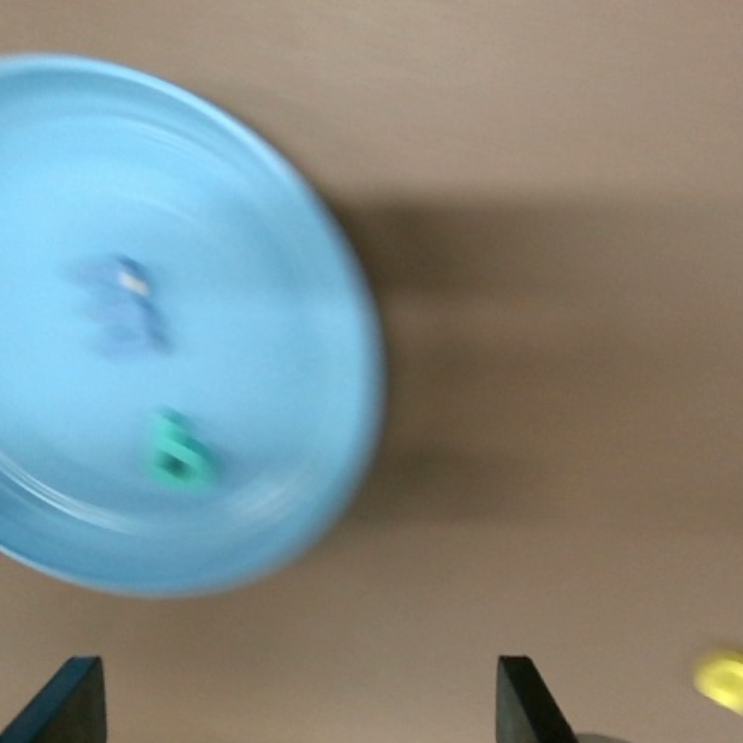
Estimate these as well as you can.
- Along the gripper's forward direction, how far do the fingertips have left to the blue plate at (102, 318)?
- 9.6 cm
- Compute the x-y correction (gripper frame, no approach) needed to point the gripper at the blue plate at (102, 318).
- 8.2 cm left, then 9.3 cm up
